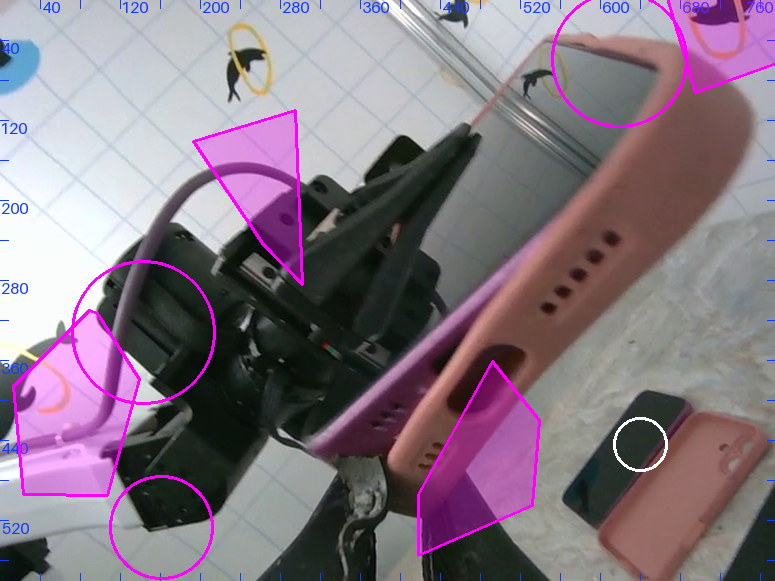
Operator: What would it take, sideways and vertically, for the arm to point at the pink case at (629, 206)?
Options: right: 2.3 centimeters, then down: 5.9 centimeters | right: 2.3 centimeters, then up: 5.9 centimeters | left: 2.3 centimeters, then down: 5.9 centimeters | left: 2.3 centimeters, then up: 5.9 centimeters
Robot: right: 2.3 centimeters, then up: 5.9 centimeters
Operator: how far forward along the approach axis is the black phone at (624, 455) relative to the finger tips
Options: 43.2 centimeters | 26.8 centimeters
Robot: 26.8 centimeters
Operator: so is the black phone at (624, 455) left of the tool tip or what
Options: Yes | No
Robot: No
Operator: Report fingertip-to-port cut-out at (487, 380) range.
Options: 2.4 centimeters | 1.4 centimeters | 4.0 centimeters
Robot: 4.0 centimeters
